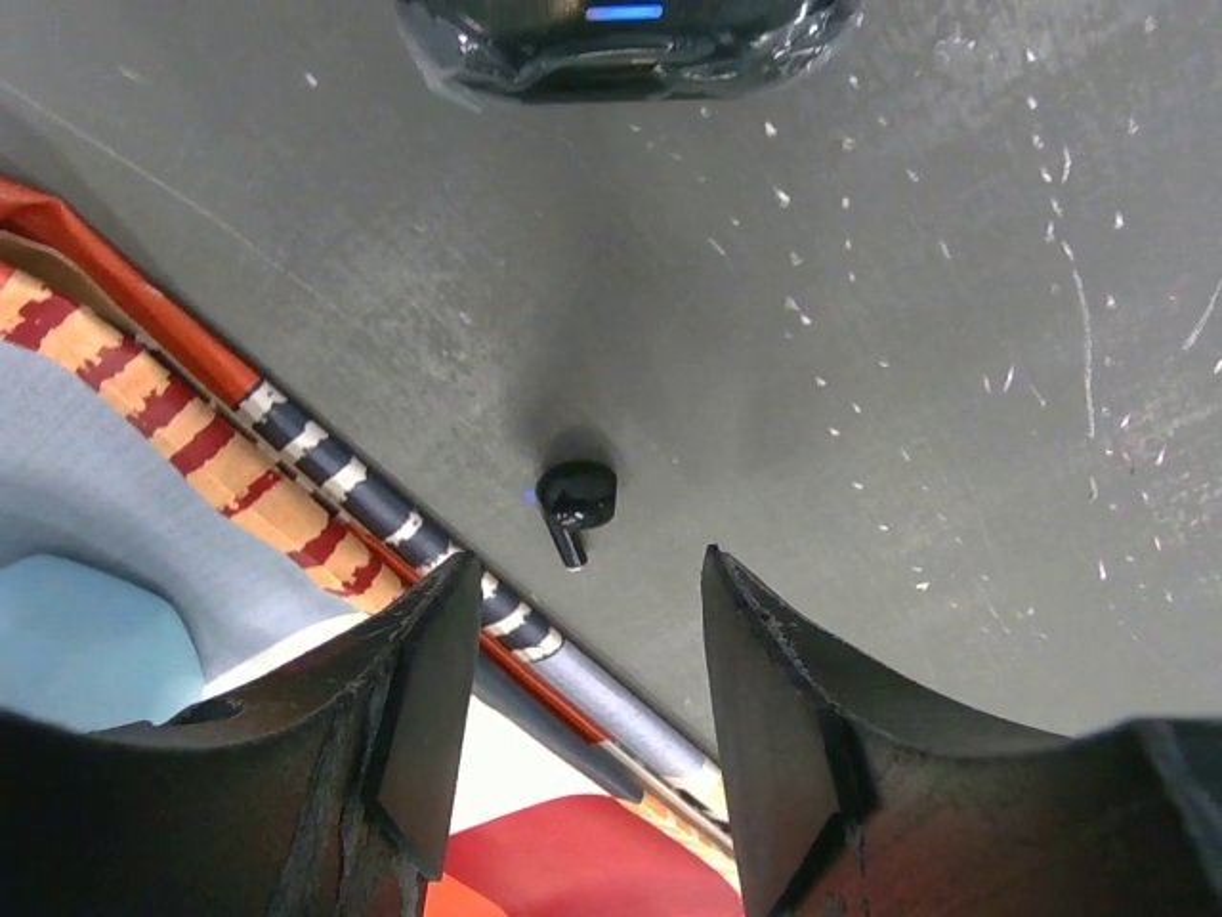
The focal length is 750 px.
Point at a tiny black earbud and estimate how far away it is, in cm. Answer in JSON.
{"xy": [575, 491], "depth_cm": 15.9}
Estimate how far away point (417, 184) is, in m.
0.134
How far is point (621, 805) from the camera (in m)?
0.231
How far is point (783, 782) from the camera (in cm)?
8.3
